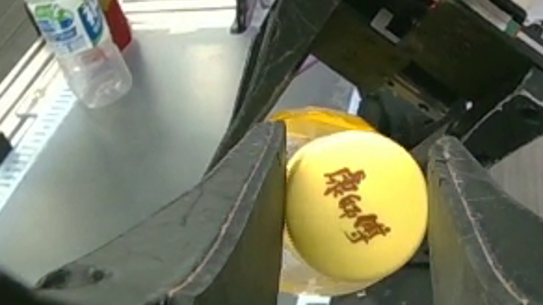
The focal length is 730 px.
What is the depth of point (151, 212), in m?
0.688
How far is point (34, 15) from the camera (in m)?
0.749
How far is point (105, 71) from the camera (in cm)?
80.9
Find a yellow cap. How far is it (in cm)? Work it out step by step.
Position in the image: (354, 185)
Opposite edges: (357, 131), (357, 281)
Size in pixels = 281 - 131 = 150 px
Actual size: about 2.9 cm
Depth = focal length * actual size / size in pixels = 730 * 2.9 / 150 = 14.1 cm
